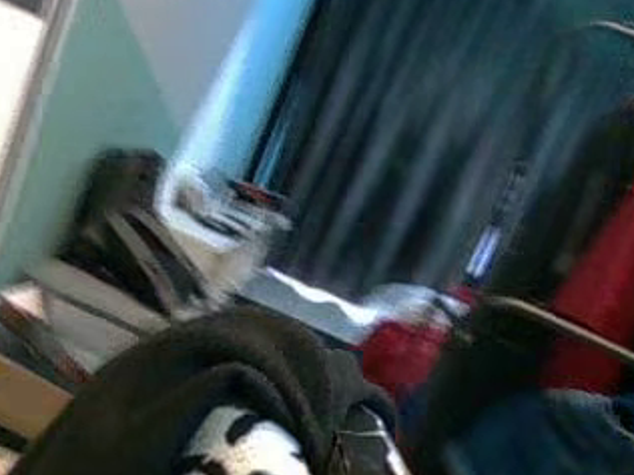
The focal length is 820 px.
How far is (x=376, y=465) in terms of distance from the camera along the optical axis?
0.082 metres

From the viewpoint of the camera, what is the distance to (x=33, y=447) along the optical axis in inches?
3.41

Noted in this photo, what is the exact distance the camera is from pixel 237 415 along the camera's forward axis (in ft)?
0.280

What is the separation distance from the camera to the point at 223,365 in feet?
0.292

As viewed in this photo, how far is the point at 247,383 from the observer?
0.286 ft

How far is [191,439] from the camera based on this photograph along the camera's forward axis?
8.4 centimetres

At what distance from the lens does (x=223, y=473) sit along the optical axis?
7.7 cm

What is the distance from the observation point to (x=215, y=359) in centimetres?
9.3

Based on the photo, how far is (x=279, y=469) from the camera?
0.253 ft
